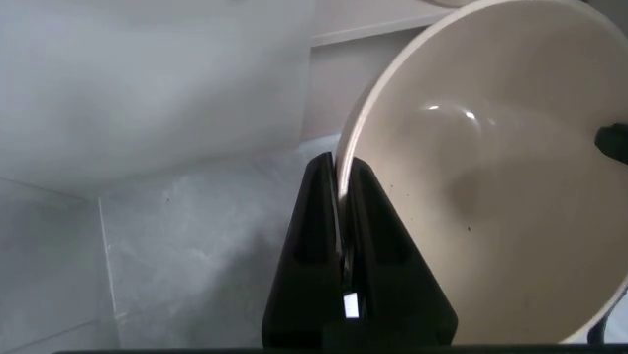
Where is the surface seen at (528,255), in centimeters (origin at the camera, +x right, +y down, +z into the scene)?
(11.2, 4.1, 16.6)

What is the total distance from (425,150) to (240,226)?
563mm

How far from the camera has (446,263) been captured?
0.176m

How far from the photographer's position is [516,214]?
17.6 cm

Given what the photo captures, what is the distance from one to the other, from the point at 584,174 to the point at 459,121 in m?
0.066

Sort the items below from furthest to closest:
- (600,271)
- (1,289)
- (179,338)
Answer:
1. (179,338)
2. (1,289)
3. (600,271)

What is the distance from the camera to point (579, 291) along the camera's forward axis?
0.145 m

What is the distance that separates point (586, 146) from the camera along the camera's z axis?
0.159m

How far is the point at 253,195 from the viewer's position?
2.271 feet

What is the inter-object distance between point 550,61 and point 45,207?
0.632 metres

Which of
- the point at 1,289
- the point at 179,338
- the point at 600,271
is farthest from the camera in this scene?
the point at 179,338

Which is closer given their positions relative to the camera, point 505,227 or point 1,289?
point 505,227

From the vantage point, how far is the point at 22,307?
16.39 inches

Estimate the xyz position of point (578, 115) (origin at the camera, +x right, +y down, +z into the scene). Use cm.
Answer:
(12.9, -3.0, 15.6)

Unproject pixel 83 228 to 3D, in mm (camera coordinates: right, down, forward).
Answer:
(-421, 94, 583)

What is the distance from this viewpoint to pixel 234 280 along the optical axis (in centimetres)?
66.9

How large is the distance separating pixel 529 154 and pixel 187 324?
67.9 centimetres

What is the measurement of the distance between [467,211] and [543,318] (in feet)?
0.202

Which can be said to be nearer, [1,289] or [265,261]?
[1,289]

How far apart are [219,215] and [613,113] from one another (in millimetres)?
638

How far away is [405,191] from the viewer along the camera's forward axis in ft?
0.578

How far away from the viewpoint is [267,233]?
69.0 cm
